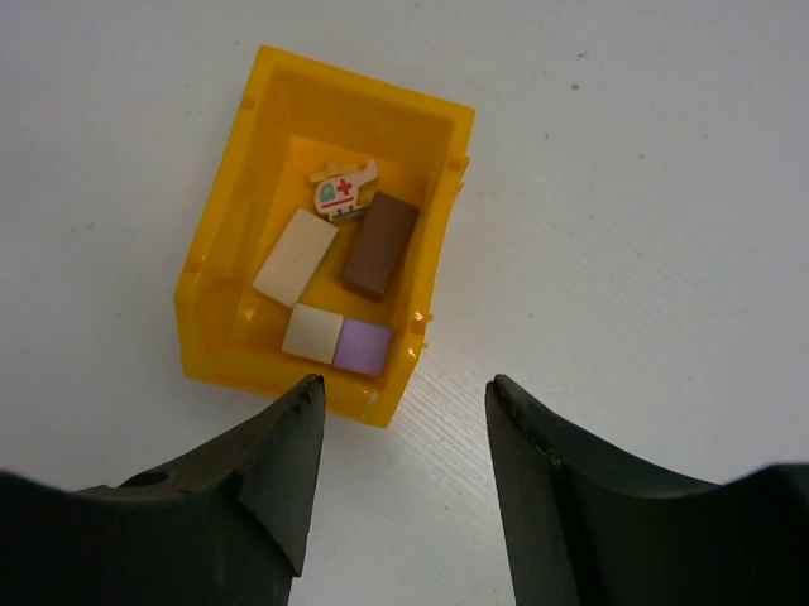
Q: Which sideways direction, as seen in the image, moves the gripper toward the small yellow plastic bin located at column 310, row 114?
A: left
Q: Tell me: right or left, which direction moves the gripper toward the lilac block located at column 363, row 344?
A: left
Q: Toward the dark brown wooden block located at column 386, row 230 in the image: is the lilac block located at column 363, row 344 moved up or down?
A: up
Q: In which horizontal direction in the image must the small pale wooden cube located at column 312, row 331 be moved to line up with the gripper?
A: right
